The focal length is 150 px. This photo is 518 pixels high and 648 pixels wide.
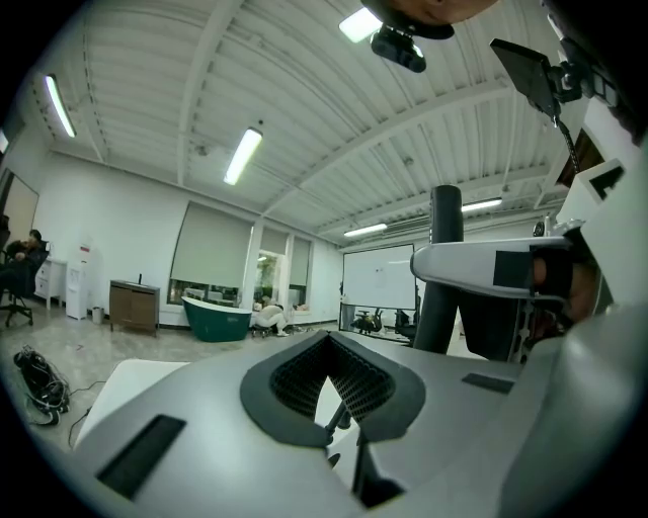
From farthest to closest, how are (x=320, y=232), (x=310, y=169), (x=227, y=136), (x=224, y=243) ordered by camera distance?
1. (x=320, y=232)
2. (x=224, y=243)
3. (x=310, y=169)
4. (x=227, y=136)

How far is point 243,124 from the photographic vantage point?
4.478 ft

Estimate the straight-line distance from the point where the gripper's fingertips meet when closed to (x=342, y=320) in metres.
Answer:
3.160

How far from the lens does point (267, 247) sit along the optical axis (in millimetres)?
3663

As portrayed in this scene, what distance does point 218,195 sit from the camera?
8.513 ft

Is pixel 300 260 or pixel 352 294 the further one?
pixel 300 260

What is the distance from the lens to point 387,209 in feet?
9.823

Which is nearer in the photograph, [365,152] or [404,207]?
[365,152]

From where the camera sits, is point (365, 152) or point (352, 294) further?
point (352, 294)

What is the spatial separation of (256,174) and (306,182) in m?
0.905

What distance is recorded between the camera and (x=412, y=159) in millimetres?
1797

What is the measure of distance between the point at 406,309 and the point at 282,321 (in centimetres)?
233.1

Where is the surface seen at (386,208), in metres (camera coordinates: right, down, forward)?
(1.226, -1.025, 3.014)

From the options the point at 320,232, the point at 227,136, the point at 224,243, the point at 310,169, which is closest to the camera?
the point at 227,136

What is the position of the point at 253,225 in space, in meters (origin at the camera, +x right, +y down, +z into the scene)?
(-1.780, -0.784, 3.426)

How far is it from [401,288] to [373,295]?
42.8 cm

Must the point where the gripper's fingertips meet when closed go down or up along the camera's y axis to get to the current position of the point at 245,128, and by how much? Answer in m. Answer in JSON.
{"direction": "up", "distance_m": 1.649}

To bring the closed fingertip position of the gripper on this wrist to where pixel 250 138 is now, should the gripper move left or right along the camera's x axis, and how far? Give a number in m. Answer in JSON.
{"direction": "left", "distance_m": 0.827}

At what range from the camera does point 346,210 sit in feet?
11.239

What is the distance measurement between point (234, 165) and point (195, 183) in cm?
150.4

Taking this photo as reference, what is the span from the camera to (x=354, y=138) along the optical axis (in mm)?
1608

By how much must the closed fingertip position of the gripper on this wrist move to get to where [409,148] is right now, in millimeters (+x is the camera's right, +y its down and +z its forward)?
(1075, -1507, 1521)

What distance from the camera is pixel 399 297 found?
1.884 metres

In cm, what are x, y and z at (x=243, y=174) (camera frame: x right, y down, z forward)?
(-146.0, -144.6, 227.0)

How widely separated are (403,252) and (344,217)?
185.5 cm

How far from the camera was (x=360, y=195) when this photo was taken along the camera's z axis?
282.4 cm

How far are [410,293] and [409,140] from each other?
1975 millimetres
